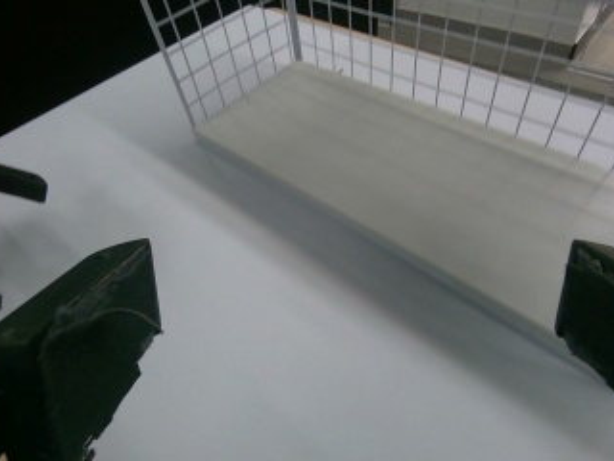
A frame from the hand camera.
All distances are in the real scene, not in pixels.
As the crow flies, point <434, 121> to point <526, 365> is 0.22 meters.
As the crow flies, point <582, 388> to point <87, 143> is 0.48 meters.
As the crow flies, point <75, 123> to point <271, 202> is 0.28 meters.
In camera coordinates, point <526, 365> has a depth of 0.24 meters.
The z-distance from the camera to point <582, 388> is 0.23 meters.
